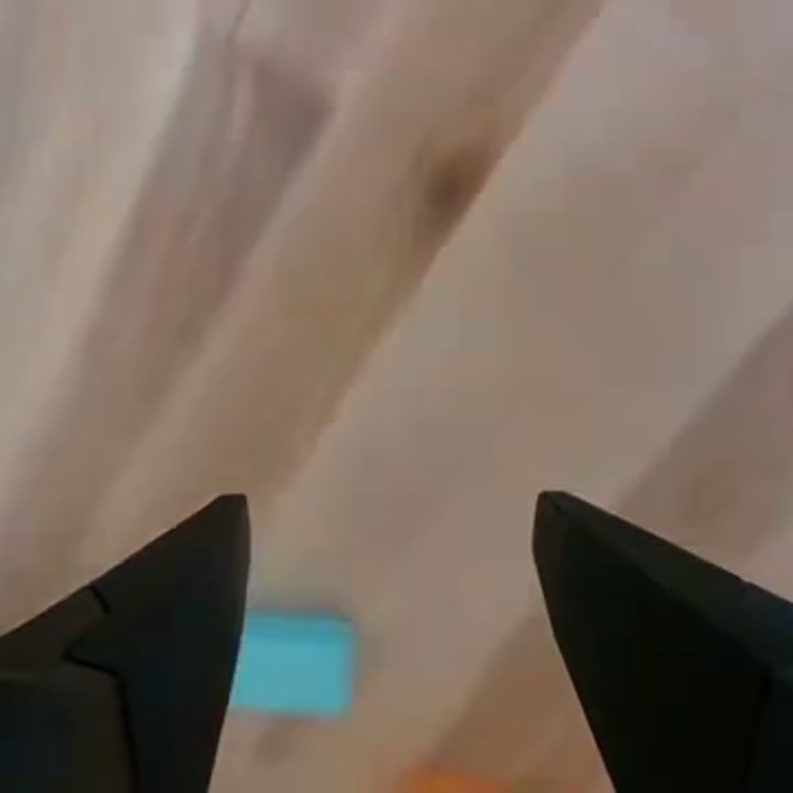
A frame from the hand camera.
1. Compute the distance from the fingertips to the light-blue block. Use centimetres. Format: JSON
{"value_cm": 14.7}
